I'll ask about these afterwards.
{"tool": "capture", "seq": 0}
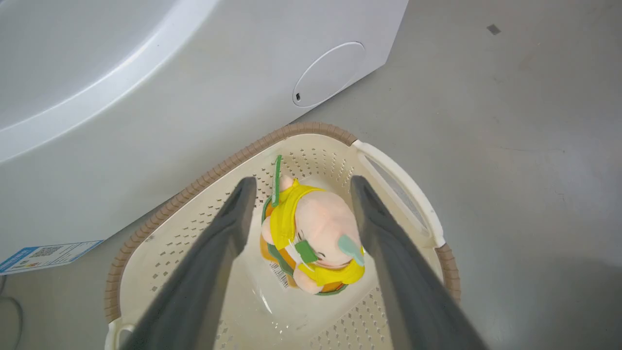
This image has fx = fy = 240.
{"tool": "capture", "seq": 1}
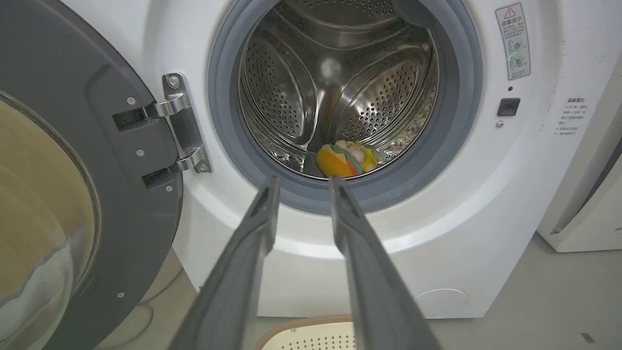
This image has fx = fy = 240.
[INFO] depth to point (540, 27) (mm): 235
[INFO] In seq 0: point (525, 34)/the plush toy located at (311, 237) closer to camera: plush toy located at (311, 237)
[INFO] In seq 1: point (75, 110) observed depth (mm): 217
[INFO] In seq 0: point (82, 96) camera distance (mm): 163
